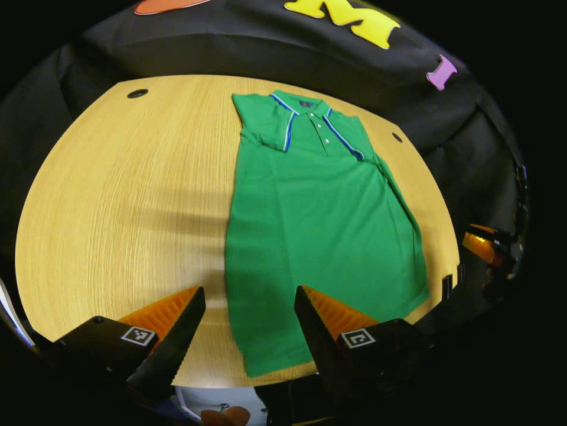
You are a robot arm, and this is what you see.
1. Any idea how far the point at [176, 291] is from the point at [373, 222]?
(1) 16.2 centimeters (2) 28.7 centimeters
2
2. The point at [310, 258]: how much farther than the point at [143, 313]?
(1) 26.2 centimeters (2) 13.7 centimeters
2
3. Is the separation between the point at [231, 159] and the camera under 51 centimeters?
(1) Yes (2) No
1
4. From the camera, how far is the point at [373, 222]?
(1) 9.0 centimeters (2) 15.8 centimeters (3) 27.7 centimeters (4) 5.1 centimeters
3
